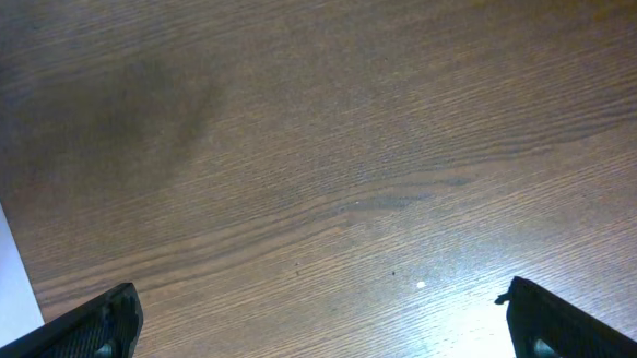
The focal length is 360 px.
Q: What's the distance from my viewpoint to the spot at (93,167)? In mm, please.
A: Around 254 millimetres.
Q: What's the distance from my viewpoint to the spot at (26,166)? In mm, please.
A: Around 250 millimetres.
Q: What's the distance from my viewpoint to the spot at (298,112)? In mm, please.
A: Around 270 millimetres.
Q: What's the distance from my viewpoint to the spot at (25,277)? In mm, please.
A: Around 242 millimetres.
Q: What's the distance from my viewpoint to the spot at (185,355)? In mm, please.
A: Around 247 millimetres.
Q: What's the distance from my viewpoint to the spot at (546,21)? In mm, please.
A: Around 293 millimetres.
